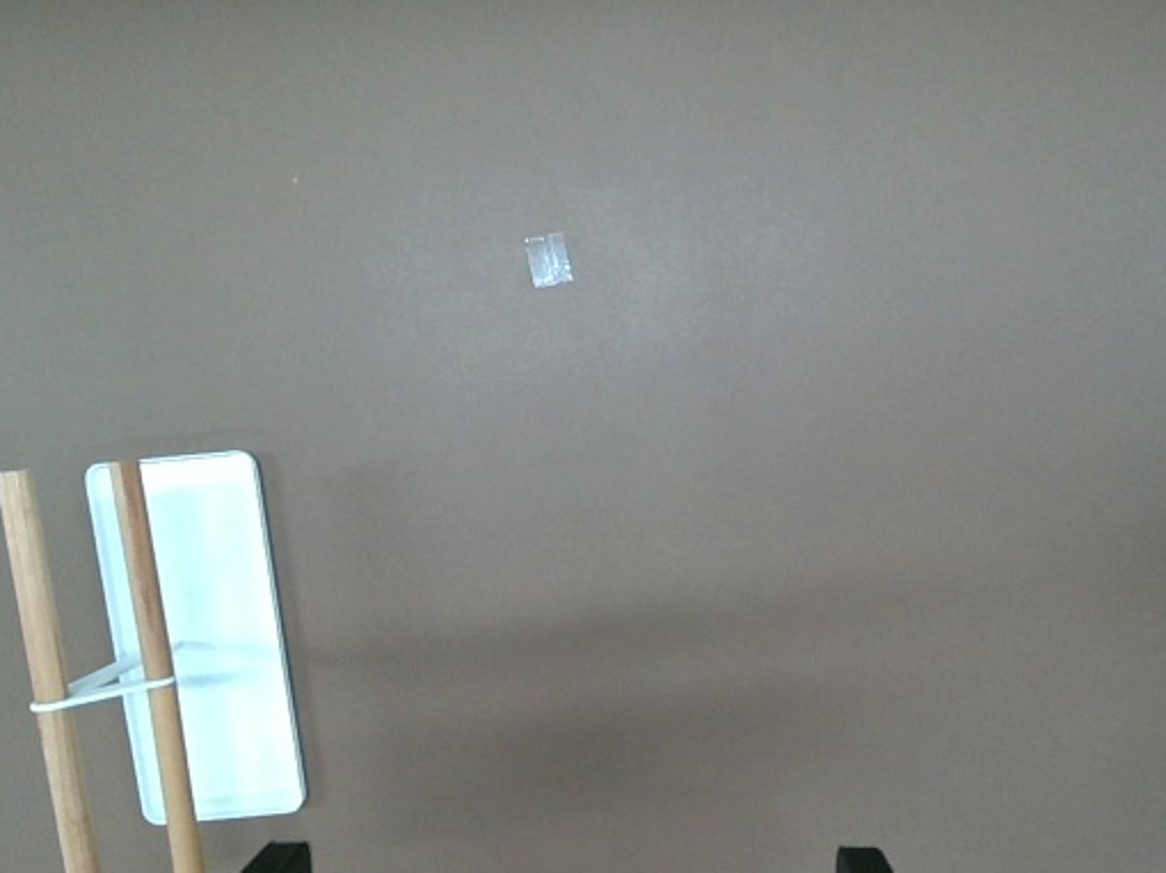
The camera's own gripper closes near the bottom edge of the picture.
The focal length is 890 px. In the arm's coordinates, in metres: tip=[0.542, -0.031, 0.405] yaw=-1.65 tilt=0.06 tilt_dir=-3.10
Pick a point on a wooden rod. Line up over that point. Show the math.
Wooden rod: at (14, 485)
Where the gripper would land: (613, 528)
Error right in the picture ≈ -0.291 m
Error up in the picture ≈ 0.046 m
Picture right, in the arm's axes = (cos(yaw), sin(yaw)) = (cos(-1.65), sin(-1.65)) = (-0.079, -0.997)
Picture up, in the arm's axes = (-sin(yaw), cos(yaw)) = (0.997, -0.079)
Move = error right × picture right + error up × picture up = -0.291 × (-0.079, -0.997) + 0.046 × (0.997, -0.079) = (0.069, 0.286) m
New position = tip + move = (0.542, -0.031) + (0.069, 0.286) = (0.611, 0.255) m
Distance to move = √(0.069² + 0.286²) = 0.294 m
Lined up before moving (within 0.02 m)? 0.294 ≥ 0.02, so no
